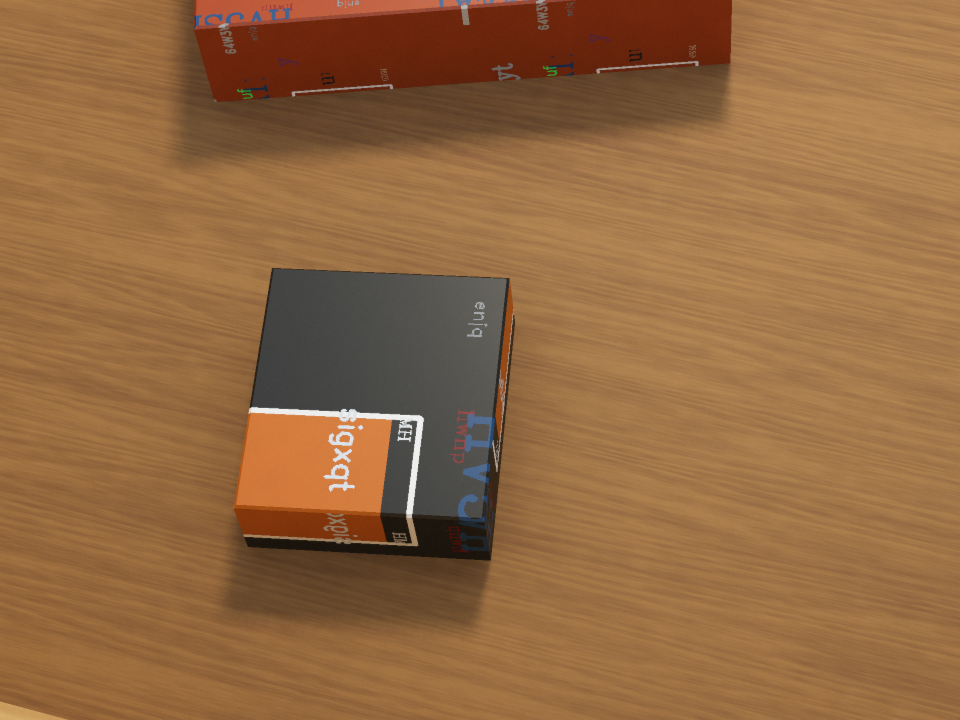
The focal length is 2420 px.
(1) Point (249, 425) to point (503, 350), how far? In centimetres, please. Reply in plain English.
Solution: Straight-line distance, point (249, 425) to point (503, 350): 7.8 cm.
(2) From this vantage point, how far off is the box at (377, 414)? In centimetres, please. Reply in plain English.
Solution: From where the picture was taken, the box at (377, 414) is about 70.3 cm away.
(3) Estimate how far from the lens point (249, 425) is. In centimetres, please. Reply in plain English.
Solution: The camera sees point (249, 425) at a depth of 70.4 cm.
